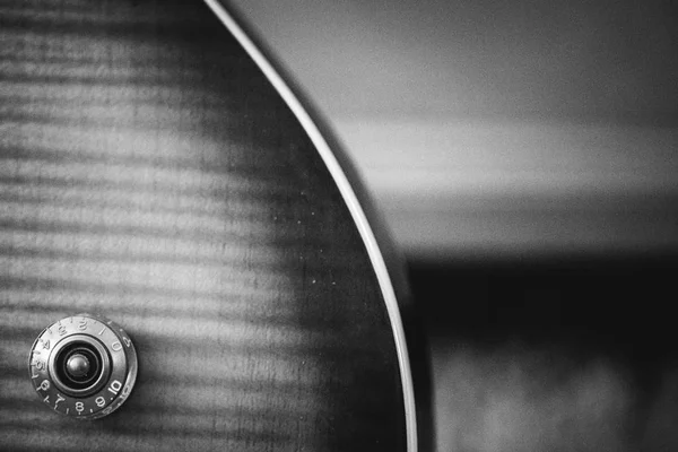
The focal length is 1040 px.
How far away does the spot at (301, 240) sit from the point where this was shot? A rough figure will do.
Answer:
27 cm
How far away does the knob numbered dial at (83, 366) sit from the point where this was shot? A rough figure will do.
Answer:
26 cm
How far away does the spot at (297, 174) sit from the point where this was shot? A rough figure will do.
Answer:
27 cm
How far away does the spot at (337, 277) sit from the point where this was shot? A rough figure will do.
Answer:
27 cm
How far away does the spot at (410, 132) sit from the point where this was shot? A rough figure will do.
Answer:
33 cm
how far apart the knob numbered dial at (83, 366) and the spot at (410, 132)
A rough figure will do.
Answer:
13 cm
